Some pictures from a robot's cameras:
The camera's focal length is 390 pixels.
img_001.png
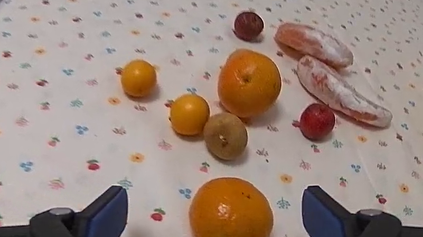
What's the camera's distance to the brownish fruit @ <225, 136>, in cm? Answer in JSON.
{"result_cm": 22.2}
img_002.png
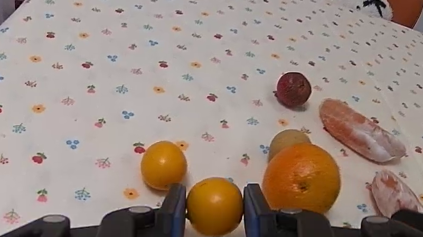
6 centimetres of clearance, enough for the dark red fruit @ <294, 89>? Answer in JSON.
{"result": true}
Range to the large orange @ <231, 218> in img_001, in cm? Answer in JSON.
{"result_cm": 17.0}
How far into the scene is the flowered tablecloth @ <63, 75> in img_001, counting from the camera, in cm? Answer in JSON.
{"result_cm": 26.0}
